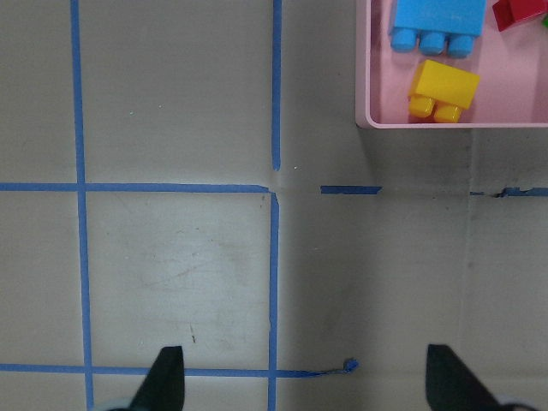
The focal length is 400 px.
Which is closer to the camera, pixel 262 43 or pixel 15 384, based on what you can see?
pixel 262 43

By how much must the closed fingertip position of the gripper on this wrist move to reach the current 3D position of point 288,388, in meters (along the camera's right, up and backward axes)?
(0.002, -0.182, -0.357)

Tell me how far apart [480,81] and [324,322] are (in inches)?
13.72

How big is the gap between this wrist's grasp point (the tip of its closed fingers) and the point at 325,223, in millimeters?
337

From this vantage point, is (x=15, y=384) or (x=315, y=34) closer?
(x=315, y=34)

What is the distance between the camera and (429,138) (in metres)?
0.479

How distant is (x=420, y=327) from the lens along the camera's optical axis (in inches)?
19.88

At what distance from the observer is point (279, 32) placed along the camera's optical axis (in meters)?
0.468

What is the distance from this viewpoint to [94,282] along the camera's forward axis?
507mm

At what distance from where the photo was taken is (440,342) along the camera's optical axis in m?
0.507

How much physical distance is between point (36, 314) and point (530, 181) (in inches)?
25.40

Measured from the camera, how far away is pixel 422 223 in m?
0.490

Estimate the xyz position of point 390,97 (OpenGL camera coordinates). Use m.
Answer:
(0.135, 0.128, -0.472)

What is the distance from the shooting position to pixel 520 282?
49.6 centimetres

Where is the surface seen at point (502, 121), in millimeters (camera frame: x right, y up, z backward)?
(268, 100, -472)

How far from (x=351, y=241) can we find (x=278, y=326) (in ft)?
0.471

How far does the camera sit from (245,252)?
49.9 centimetres

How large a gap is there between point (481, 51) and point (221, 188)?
34.9cm

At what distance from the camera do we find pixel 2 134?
0.487m

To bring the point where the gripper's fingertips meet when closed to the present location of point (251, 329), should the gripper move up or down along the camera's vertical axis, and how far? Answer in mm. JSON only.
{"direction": "down", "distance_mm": 102}

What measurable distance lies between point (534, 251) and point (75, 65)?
1.992 feet

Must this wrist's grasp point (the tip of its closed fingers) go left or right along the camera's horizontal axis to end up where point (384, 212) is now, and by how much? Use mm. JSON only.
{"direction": "right", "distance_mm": 121}

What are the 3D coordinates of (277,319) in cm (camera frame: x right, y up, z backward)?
(0.0, -14.7, -50.8)

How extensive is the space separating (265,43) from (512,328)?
47.0 cm
